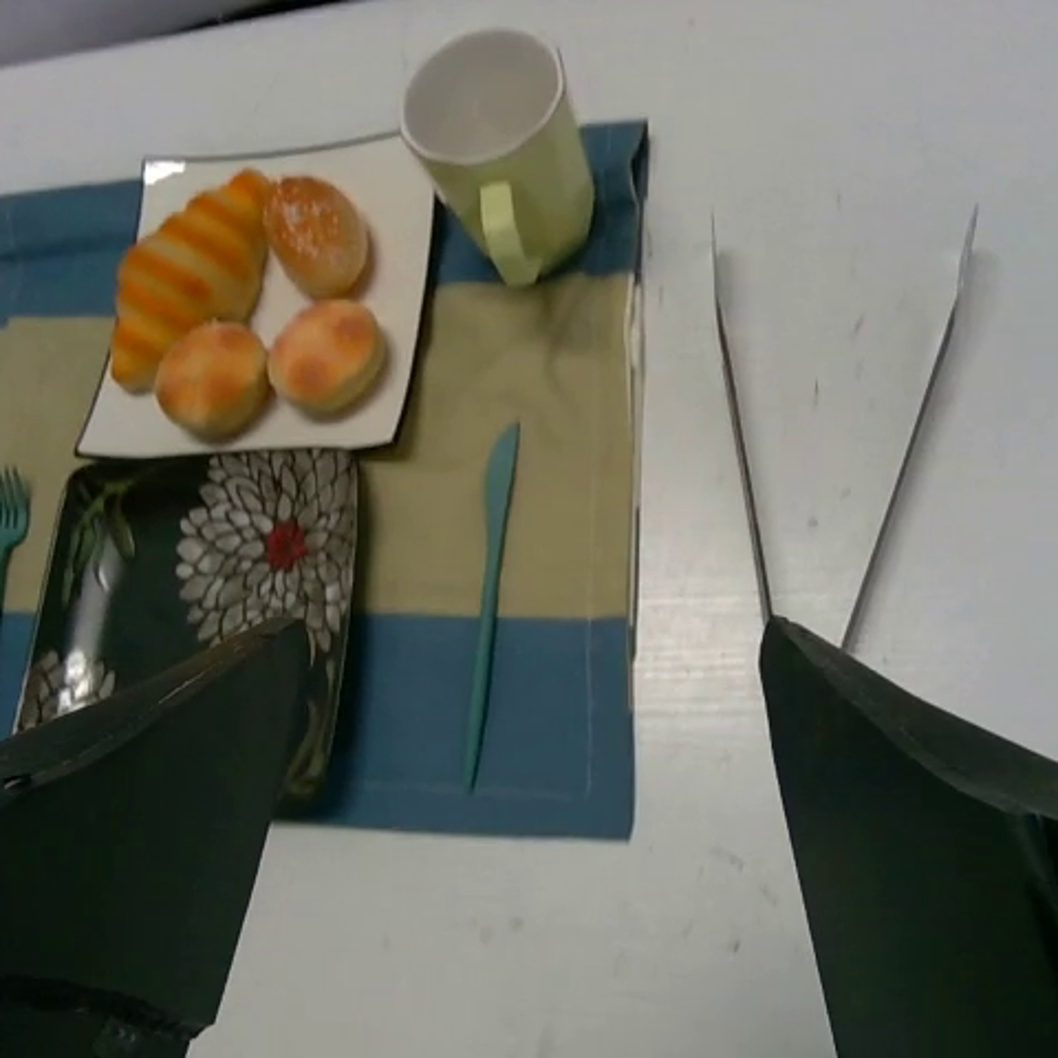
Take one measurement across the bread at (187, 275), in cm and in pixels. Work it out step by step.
Physical size: about 6.4 cm
Edge pixels: (157, 231), (217, 318)
Size in pixels = sqrt((217 - 157)^2 + (318 - 231)^2) = 106 px
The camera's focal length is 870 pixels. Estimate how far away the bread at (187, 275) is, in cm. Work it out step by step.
Distance from the camera = focal length * physical size / size in pixels = 870 * 6.4 / 106 = 52.5 cm
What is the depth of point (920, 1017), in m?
0.08
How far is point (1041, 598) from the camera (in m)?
0.39
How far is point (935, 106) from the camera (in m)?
0.47
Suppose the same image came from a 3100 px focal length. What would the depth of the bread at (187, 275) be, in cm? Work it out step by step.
Distance from the camera = focal length * physical size / size in pixels = 3100 * 6.4 / 106 = 187.2 cm
